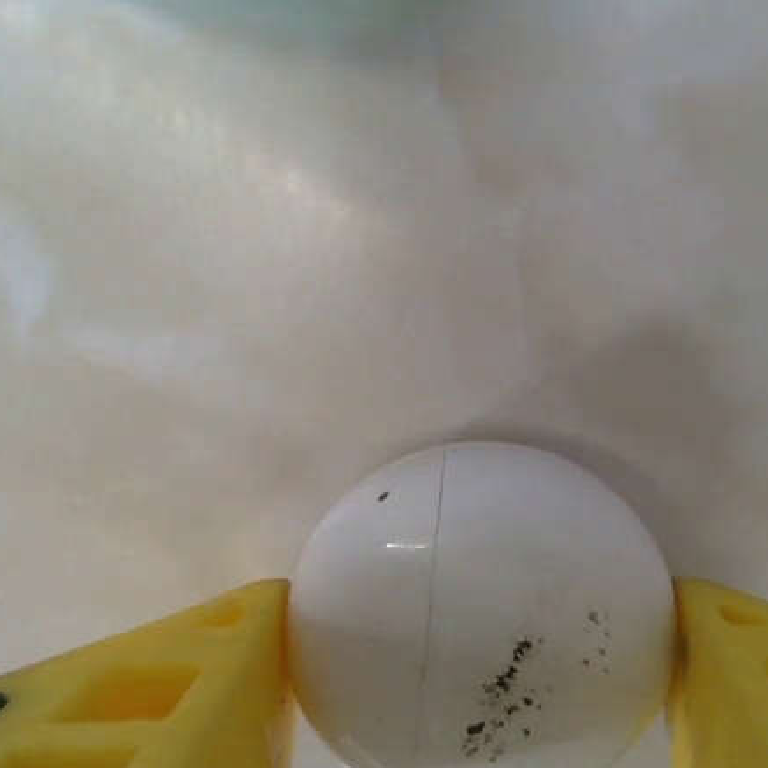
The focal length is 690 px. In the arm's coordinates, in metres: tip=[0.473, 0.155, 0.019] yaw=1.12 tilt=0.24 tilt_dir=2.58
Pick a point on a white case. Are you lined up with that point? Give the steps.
White case: pixel (475, 580)
Going straight down, the gripper lands at: (476, 620)
Offset right in the picture ≈ -0.001 m
Offset up in the picture ≈ 0.014 m
Picture right, in the arm's axes = (cos(yaw), sin(yaw)) = (cos(1.12), sin(1.12)) = (0.436, 0.900)
Picture up, in the arm's axes = (-sin(yaw), cos(yaw)) = (-0.900, 0.436)
Move = offset right · picture right + offset up · picture up = -0.001 · (0.436, 0.900) + 0.014 · (-0.900, 0.436) = (-0.013, 0.005) m
Target = tip + move = (0.473, 0.155) + (-0.013, 0.005) = (0.460, 0.160) m
Distance to move = √((-0.013)² + 0.005²) = 0.014 m
Lined up (within 0.02 m)? 0.014 < 0.02, so yes
